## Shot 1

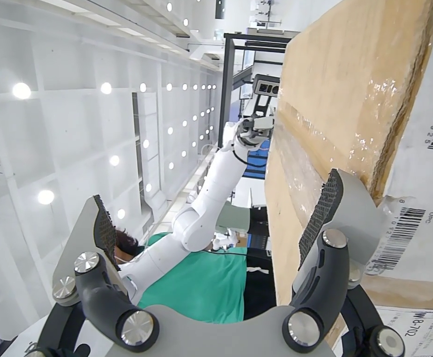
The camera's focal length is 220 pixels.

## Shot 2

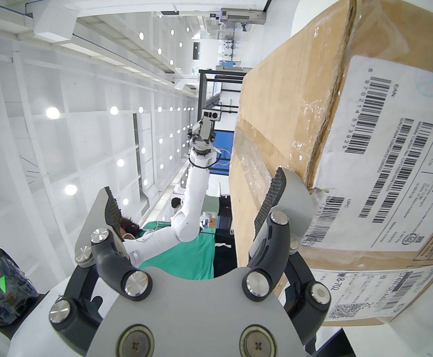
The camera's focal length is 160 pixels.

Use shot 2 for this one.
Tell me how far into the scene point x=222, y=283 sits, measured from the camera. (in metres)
0.06
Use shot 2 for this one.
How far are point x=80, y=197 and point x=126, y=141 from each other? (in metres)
1.95
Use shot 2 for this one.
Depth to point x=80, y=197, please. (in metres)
3.64
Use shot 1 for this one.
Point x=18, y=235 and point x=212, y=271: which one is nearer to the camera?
point x=212, y=271
